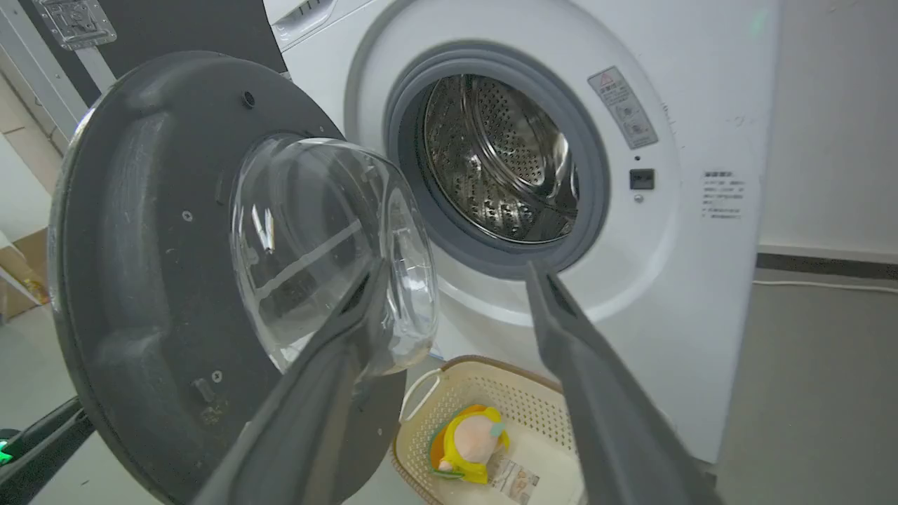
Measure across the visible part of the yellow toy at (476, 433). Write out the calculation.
Actual size ≈ 12.7 cm
Opposite edges: (449, 478), (492, 408)
Apparent size = sqrt((492 - 449)^2 + (478 - 408)^2) = 82 px
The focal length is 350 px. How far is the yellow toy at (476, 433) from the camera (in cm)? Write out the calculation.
Distance = focal length * actual size / apparent size = 350 * 12.7 / 82 = 54.2 cm
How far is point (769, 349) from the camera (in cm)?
63.5
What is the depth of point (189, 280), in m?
0.228
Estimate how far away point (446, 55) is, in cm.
39.0
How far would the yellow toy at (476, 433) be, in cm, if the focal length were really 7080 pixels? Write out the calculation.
Distance = focal length * actual size / apparent size = 7080 * 12.7 / 82 = 1096.5 cm
